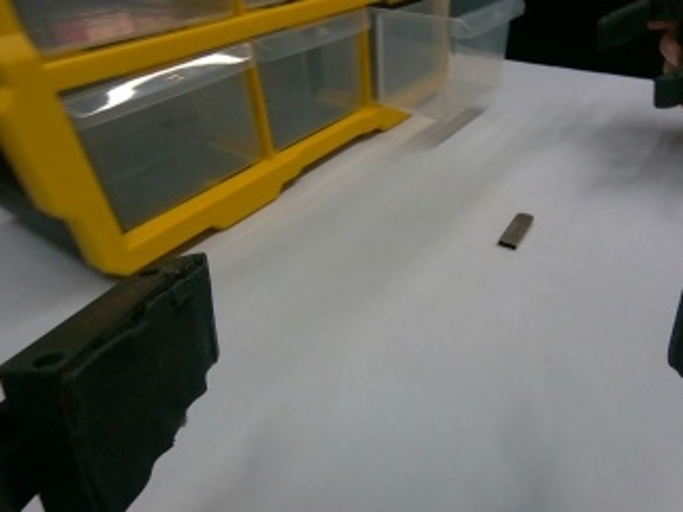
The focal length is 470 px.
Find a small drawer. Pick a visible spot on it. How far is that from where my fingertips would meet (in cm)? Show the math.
Where the fingertips would meet: pixel (438, 287), depth ~ 11.4 cm
Small drawer: pixel (165, 122), depth ~ 26.2 cm
Ahead = object depth - fingertip depth = 26.2 - 11.4 = 14.8 cm
Right of the fingertips ~ -14.2 cm
Down from the fingertips ~ -8.3 cm
Total distance = sqrt(ahead**2 + right**2 + down**2) = sqrt(14.8**2 + (-14.2)**2 + (-8.3)**2) = 22.1 cm
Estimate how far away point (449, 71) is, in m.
0.362
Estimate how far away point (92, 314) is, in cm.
6.9
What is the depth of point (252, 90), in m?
0.304
